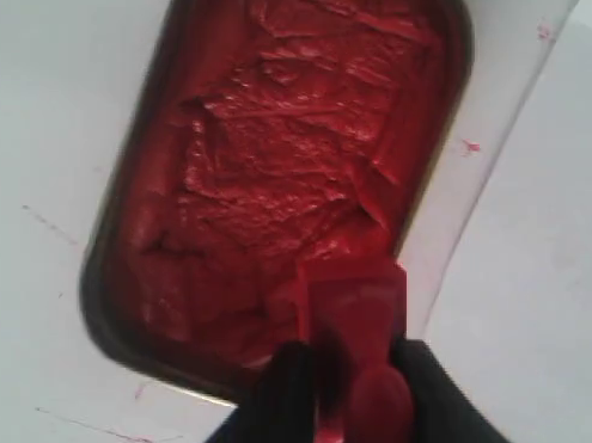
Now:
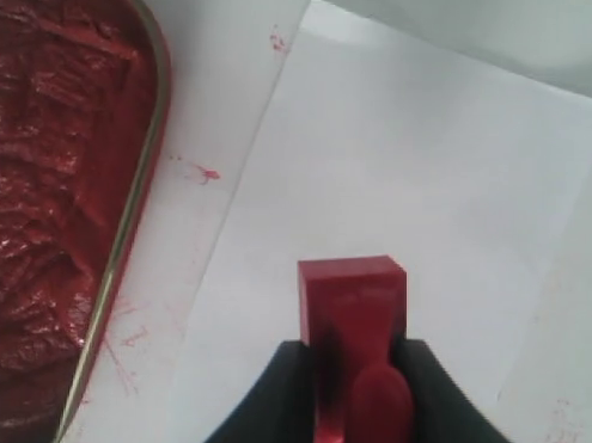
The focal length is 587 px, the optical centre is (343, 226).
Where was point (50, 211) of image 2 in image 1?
[347, 173]
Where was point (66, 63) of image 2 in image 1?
[376, 49]
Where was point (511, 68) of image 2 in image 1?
out of view
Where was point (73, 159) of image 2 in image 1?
[372, 129]
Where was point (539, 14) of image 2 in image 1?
out of view
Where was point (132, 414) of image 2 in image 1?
hidden
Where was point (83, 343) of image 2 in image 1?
hidden
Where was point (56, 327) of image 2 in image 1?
hidden
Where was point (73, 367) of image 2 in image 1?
hidden
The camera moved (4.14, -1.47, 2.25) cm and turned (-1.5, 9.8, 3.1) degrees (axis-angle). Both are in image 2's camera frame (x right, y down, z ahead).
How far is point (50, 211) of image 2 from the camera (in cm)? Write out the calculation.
Match in image 1: (347, 173)
Lens distortion: small
With the camera's turn undone = (347, 173) rotated by (1.5, -9.8, -3.1) degrees = (242, 159)
Shift in x = 242 − 50 = 192 px
Pixels from centre = 242 − 343 = -101 px
Depth = (focal length × move right − pixels from centre × move ahead) ÷ shift = (587 × 4.14 − (-101) × 2.25) ÷ 192 = (2430.18 − (-227.25)) ÷ 192 = 2657.43 ÷ 192 = 13.8 cm
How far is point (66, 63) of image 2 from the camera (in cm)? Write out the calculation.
Match in image 1: (376, 49)
Lens distortion: small
With the camera's turn undone = (376, 49) rotated by (1.5, -9.8, -3.1) degrees = (265, 32)
Shift in x = 265 − 66 = 199 px
Pixels from centre = 265 − 343 = -78 px
Depth = (focal length × move right − pixels from centre × move ahead) ÷ shift = (587 × 4.14 − (-78) × 2.25) ÷ 199 = (2430.18 − (-175.5)) ÷ 199 = 2605.68 ÷ 199 = 13.1 cm
